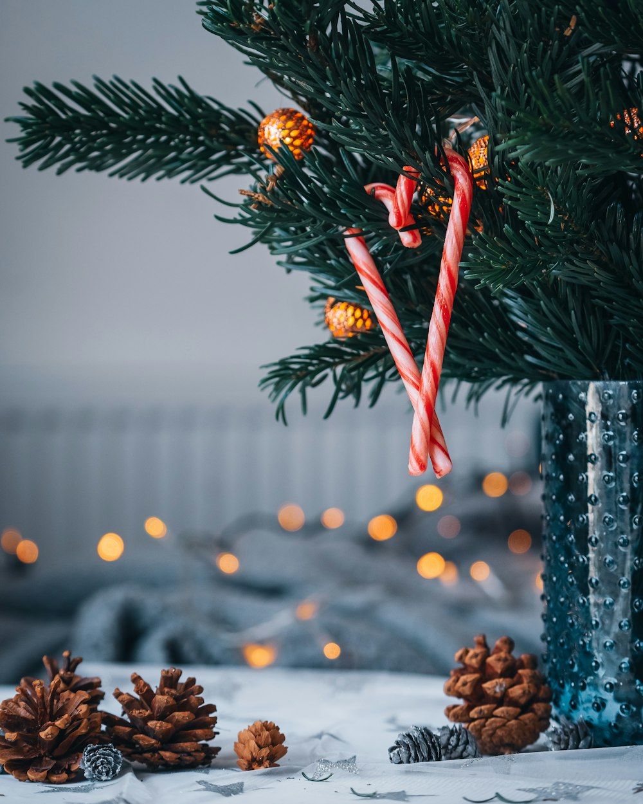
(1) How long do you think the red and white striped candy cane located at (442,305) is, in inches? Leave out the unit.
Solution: 5.0
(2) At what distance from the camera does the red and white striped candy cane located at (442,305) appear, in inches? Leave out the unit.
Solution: 19.0
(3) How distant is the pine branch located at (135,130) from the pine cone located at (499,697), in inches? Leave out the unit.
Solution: 12.0
